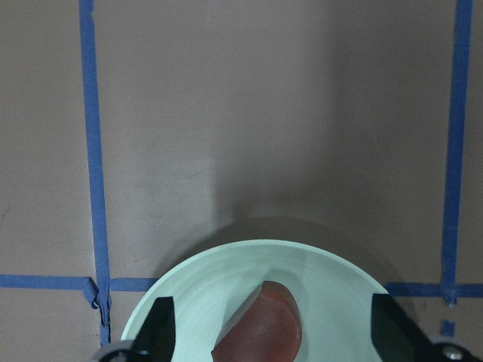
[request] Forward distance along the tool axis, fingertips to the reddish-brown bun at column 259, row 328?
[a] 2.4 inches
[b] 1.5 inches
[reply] b
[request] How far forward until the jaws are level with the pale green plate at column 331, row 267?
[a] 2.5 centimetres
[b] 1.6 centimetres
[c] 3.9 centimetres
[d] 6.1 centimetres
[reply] d
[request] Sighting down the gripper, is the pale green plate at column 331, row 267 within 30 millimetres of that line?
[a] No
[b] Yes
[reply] a
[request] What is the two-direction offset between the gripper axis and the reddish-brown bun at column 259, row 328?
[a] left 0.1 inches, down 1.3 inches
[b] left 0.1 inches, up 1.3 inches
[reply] a
